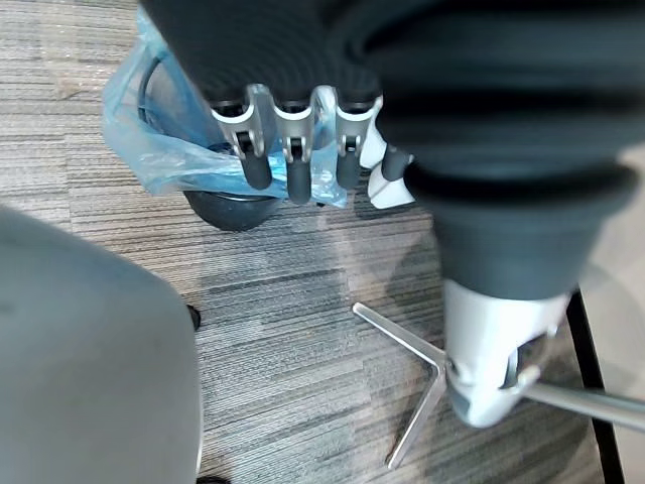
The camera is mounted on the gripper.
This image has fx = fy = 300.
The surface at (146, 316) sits 14.7 centimeters from the camera.
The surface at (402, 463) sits 62.4 centimeters from the camera.
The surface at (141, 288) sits 15.4 centimeters from the camera.
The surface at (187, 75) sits 7.8 centimeters from the camera.
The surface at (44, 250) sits 12.4 centimeters from the camera.
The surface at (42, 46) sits 51.7 centimeters from the camera.
